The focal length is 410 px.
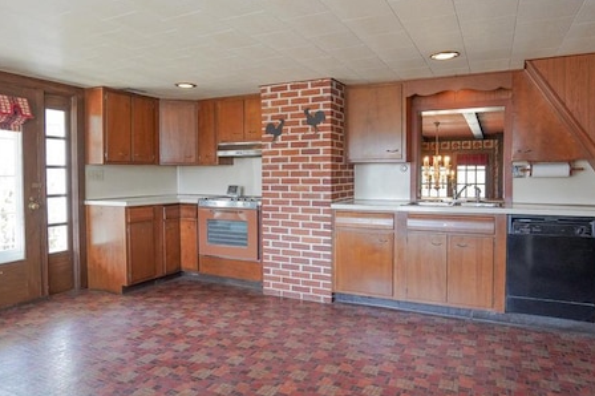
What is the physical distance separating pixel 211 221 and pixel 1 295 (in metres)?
2.03

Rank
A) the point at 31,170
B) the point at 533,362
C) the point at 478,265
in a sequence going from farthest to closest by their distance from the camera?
the point at 31,170, the point at 478,265, the point at 533,362

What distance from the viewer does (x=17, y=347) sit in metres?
3.07

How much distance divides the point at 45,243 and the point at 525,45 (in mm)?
4702

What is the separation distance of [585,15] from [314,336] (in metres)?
2.80

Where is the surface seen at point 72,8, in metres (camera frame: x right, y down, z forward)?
(-1.28, -1.08, 2.34)

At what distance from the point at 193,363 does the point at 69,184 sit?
2.77 metres

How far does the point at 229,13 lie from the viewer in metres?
2.39

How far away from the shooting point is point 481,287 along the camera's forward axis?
11.3 feet

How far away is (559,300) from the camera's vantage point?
3204 mm

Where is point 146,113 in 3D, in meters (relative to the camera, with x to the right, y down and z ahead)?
(-1.82, -1.03, 5.00)

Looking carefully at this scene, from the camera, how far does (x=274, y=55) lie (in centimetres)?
319

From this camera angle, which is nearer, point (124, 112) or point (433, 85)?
point (433, 85)

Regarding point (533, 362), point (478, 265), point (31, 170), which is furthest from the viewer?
point (31, 170)

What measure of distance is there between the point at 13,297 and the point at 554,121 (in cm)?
514

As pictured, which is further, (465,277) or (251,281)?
(251,281)

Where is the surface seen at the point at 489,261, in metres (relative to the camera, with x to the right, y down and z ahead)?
(1.63, 0.53, 3.42)

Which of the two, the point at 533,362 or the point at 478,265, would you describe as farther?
the point at 478,265

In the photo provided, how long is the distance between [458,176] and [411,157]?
5.10 feet

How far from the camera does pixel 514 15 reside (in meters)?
2.32

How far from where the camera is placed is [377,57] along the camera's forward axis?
321cm

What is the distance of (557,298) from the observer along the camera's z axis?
3.21 m

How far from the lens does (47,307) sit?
3.98m
